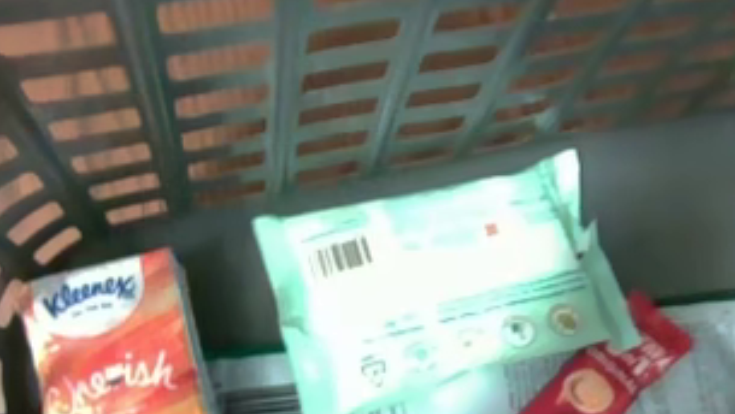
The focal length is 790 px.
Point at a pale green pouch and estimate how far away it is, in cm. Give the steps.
Position in the image: (444, 282)
Endpoints: (282, 329), (599, 246)
Size in pixels = sqrt((599 - 282)^2 + (329 - 246)^2) = 328 px
Physical size ≈ 12.9 cm
Distance = focal length * physical size / size in pixels = 790 * 12.9 / 328 = 31.1 cm
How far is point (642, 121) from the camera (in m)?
0.340
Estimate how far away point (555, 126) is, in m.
0.315
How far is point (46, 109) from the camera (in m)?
0.197
